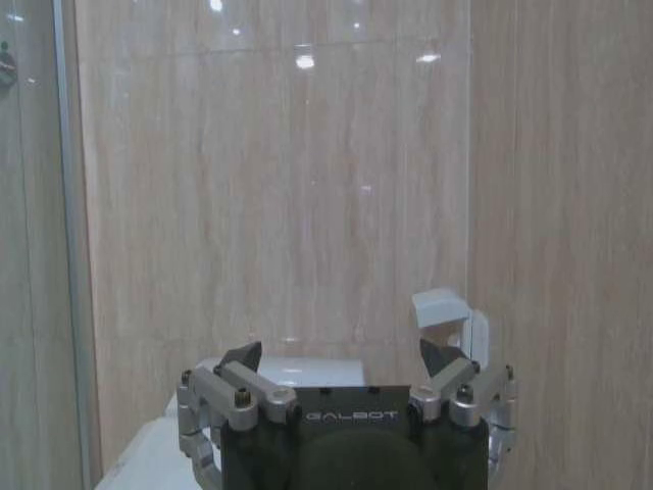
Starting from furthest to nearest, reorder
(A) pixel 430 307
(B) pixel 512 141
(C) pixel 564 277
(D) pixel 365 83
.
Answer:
(D) pixel 365 83, (A) pixel 430 307, (B) pixel 512 141, (C) pixel 564 277

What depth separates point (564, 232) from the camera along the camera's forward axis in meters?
0.441

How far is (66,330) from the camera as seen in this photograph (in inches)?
36.53

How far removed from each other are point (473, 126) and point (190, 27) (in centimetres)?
76.1

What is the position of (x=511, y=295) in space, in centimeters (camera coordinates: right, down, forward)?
(33.1, 6.4, 59.6)

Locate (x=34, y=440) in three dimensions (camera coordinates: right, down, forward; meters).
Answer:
(-0.797, 0.390, 0.886)

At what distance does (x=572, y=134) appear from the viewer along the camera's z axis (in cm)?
42.8

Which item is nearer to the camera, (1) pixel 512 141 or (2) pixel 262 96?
(1) pixel 512 141

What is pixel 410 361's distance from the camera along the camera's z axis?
34.15 inches

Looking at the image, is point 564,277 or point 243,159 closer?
point 564,277

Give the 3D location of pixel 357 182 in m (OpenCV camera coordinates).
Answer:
(0.074, -0.130, 0.863)

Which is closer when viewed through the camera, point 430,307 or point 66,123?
point 430,307

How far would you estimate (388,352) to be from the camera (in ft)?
2.866

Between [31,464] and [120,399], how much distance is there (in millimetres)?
232

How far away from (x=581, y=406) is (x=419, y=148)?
558 mm

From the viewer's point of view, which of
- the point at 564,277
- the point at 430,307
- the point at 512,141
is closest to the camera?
the point at 564,277

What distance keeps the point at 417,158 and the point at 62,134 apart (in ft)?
3.143

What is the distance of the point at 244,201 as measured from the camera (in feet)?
2.940

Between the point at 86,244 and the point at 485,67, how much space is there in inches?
43.75

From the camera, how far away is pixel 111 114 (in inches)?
36.49

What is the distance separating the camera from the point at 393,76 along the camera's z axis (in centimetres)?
83.3

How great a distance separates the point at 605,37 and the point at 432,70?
1.554ft

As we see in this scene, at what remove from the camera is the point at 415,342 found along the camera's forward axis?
0.866 meters
